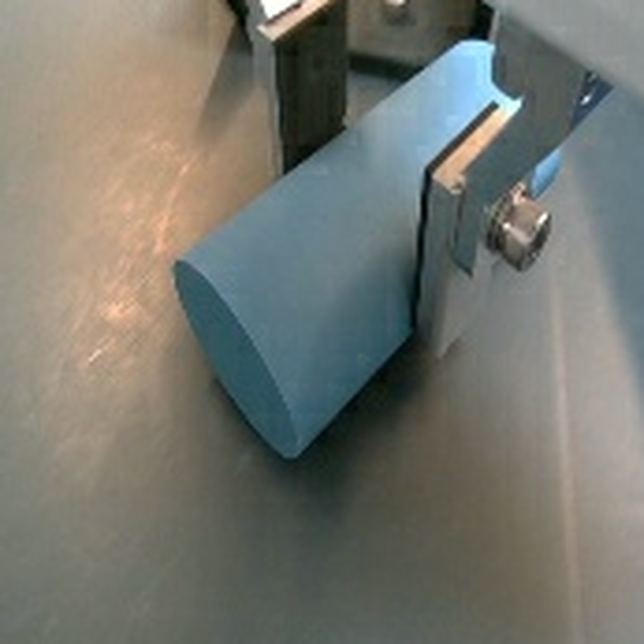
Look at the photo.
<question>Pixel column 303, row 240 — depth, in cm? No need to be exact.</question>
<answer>12 centimeters from the camera.</answer>
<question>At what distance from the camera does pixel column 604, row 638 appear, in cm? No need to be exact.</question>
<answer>Pixel column 604, row 638 sits about 12 centimeters away.</answer>
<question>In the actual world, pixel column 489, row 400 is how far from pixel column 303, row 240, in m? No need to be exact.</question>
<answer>It comes to 0.06 meters.</answer>
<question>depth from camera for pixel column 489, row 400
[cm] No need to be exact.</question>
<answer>14 centimeters.</answer>
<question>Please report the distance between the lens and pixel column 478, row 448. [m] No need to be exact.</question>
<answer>Estimated at 0.14 meters.</answer>
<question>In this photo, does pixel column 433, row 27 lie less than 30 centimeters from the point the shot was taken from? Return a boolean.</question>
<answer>true</answer>
